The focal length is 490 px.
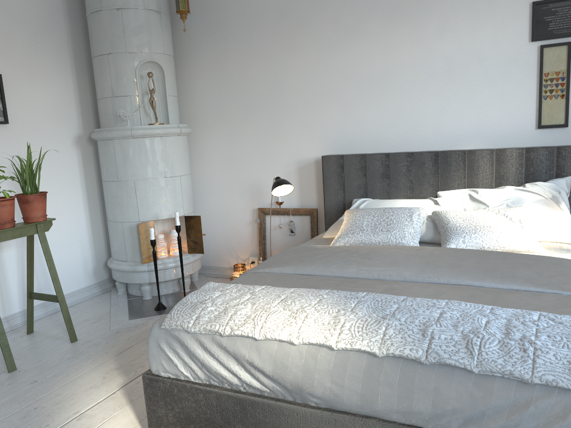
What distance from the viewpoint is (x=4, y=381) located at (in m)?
2.66

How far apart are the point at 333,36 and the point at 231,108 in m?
1.02

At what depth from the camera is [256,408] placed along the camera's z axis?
1733 millimetres

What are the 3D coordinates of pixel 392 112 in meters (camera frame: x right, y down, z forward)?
(0.76, -0.79, 3.51)

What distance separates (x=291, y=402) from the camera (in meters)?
1.68

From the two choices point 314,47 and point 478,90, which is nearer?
point 478,90

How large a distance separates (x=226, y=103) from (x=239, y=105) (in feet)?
0.40

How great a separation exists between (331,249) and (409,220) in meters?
0.52

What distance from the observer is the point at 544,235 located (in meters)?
2.76

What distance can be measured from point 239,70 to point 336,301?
8.93ft

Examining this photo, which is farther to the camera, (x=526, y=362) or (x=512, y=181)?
(x=512, y=181)

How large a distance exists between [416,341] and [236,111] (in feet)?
9.74

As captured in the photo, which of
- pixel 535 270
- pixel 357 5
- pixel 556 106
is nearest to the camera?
pixel 535 270

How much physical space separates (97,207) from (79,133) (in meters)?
0.62

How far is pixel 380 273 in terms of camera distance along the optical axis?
2.24 m

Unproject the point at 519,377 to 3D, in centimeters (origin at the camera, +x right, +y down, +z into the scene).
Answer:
(63, 42, 133)

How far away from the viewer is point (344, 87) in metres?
3.63

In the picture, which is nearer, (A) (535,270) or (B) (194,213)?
(A) (535,270)

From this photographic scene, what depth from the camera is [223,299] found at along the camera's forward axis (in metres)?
1.94

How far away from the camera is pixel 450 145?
338 centimetres

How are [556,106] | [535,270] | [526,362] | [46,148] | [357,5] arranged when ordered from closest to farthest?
[526,362]
[535,270]
[556,106]
[357,5]
[46,148]

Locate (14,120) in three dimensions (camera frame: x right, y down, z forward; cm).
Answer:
(-190, -72, 346)

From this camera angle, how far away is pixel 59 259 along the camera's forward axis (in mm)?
3824
